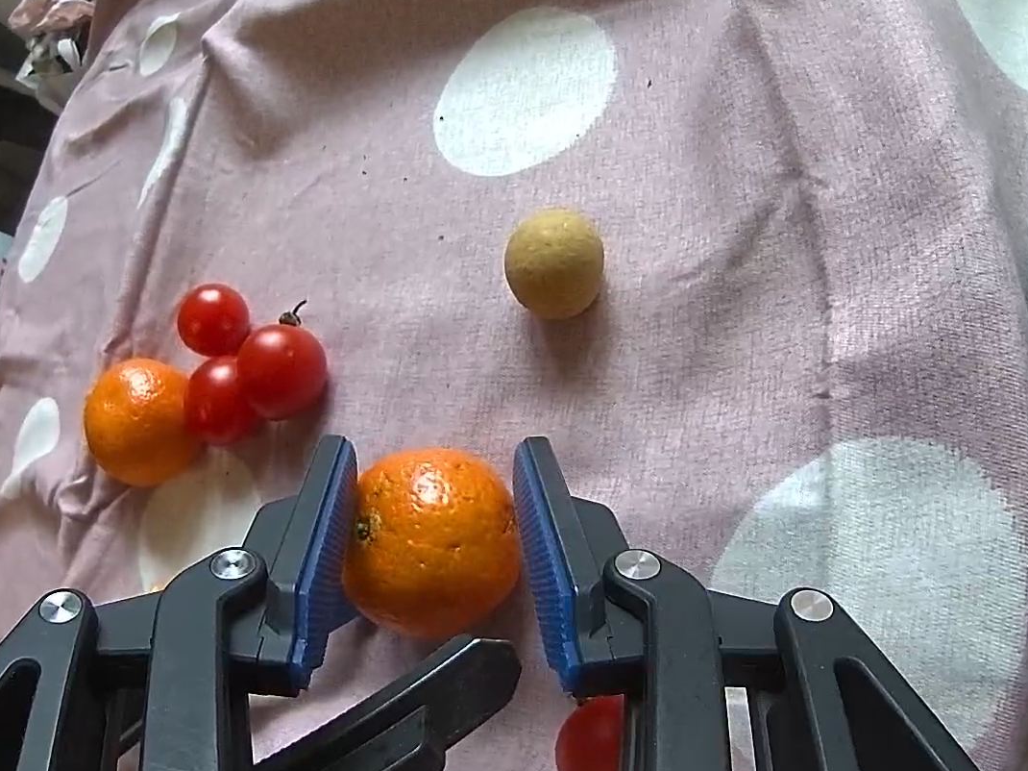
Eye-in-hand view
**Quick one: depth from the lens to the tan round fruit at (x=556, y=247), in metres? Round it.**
0.14

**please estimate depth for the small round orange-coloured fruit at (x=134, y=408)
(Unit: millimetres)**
183

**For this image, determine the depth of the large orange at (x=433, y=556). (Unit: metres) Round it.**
0.11

